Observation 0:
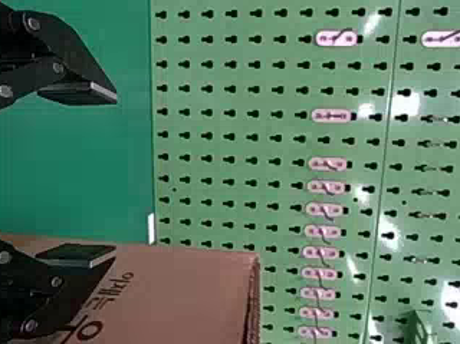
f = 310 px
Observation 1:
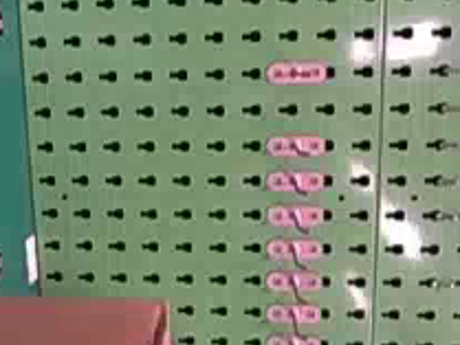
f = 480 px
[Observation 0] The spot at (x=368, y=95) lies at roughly 0.536 metres from the camera.
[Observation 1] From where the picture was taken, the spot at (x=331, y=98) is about 0.575 metres away.
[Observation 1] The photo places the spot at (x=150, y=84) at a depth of 0.576 metres.
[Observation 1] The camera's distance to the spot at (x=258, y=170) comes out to 0.597 metres.
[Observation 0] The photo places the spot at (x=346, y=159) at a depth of 0.564 metres.
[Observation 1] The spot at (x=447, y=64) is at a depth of 0.563 metres.
